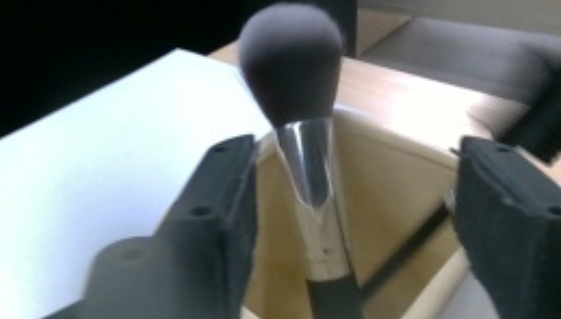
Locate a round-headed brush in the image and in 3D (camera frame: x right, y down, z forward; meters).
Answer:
(295, 100), at (0.004, -0.015, 0.124)

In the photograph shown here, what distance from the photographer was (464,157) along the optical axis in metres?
0.092

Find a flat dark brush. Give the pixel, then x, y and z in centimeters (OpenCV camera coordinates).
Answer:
(555,111), at (6.6, -1.1, 10.8)

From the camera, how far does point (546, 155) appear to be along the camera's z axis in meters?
0.112

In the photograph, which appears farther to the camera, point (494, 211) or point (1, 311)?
point (1, 311)

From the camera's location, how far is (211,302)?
7.5 centimetres

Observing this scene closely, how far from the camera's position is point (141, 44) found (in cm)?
87.0

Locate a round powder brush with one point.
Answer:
(295, 68)

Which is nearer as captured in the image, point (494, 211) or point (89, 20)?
point (494, 211)

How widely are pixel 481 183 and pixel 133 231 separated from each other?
0.260m

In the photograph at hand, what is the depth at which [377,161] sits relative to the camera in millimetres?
161

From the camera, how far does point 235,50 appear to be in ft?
1.795

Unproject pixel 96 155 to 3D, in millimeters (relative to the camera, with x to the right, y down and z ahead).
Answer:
(-147, -4, 388)

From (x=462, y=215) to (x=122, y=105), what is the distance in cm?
40.5

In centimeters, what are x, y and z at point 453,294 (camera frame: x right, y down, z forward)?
(3.9, 3.0, 10.3)

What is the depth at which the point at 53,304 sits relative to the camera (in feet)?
0.887

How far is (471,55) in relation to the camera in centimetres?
157.0

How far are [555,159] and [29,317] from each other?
26.9cm

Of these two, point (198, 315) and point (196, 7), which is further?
point (196, 7)

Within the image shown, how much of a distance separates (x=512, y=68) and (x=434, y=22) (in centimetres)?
35.9
